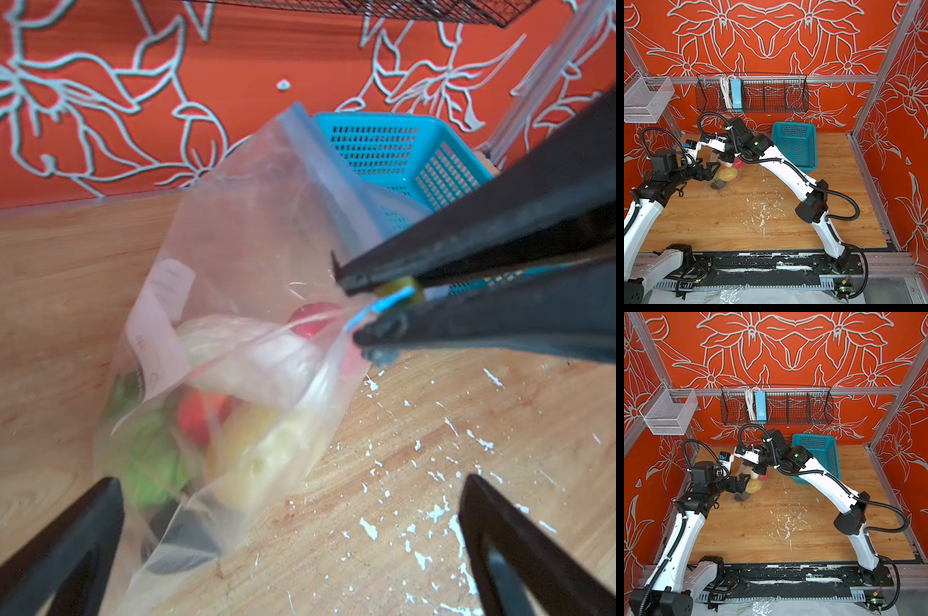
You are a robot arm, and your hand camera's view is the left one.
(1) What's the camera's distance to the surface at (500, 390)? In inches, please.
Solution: The camera is 18.6 inches from the surface at (500, 390).
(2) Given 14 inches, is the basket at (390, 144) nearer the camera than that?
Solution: no
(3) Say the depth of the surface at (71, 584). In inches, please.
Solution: It's about 3.1 inches away.
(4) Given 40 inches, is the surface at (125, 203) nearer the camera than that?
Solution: yes
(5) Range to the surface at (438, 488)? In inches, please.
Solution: Depth: 15.2 inches.
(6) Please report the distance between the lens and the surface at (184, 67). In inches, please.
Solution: The depth is 16.6 inches.
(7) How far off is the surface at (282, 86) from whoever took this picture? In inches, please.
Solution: The camera is 19.8 inches from the surface at (282, 86).
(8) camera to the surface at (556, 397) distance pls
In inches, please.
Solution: I'd say 19.2 inches.
